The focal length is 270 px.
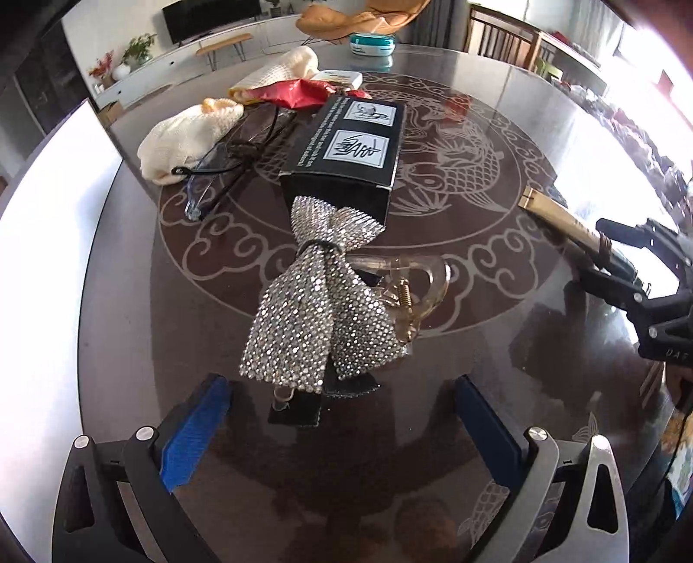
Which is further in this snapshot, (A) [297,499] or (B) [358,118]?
(B) [358,118]

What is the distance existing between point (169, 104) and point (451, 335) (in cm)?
48.7

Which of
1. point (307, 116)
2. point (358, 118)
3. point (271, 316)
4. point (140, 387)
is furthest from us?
point (307, 116)

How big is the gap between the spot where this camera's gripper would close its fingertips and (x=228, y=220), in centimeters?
11.6

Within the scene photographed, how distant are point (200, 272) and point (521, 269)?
7.81 inches

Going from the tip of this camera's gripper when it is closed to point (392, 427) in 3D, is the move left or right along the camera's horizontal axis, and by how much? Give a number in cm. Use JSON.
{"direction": "right", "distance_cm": 2.4}

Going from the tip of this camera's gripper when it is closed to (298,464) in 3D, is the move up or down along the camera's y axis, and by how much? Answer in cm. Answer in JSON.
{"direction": "down", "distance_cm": 4.1}

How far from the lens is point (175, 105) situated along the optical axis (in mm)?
263

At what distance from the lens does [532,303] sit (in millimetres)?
132

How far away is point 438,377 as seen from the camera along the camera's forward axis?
0.389ft

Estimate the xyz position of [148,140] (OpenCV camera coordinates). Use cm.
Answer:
(-15.8, -13.0, 14.7)

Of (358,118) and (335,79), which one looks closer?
(358,118)

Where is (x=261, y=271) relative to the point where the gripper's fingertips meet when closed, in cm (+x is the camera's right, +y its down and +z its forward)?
(-4.3, -5.0, 1.2)

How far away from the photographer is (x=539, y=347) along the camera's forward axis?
0.121 meters

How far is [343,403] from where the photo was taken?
115mm

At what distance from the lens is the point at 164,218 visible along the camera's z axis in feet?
0.538

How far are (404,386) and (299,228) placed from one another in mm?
86

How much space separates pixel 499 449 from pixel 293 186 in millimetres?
150

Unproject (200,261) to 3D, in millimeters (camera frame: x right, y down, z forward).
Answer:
(-85, -23, 147)

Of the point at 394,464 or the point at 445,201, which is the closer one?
the point at 394,464

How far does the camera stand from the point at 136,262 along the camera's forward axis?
0.149 meters

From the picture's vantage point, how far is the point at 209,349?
126mm

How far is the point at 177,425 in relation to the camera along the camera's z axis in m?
0.070

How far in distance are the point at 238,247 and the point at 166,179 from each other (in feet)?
0.344

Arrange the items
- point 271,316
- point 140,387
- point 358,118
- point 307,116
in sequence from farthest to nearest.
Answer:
1. point 307,116
2. point 358,118
3. point 140,387
4. point 271,316

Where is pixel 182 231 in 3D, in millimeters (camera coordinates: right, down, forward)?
(-109, -46, 157)

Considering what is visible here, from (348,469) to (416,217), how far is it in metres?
0.144
